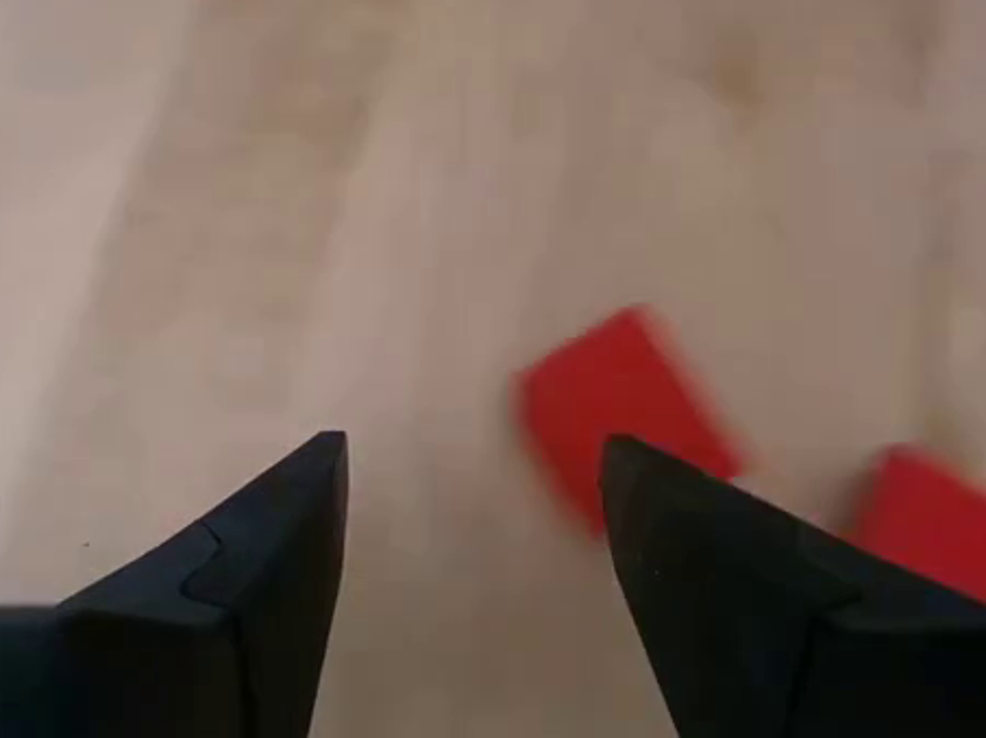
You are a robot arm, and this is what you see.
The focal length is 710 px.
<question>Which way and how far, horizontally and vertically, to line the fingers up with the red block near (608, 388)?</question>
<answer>28 mm to the right; 2 mm up.</answer>
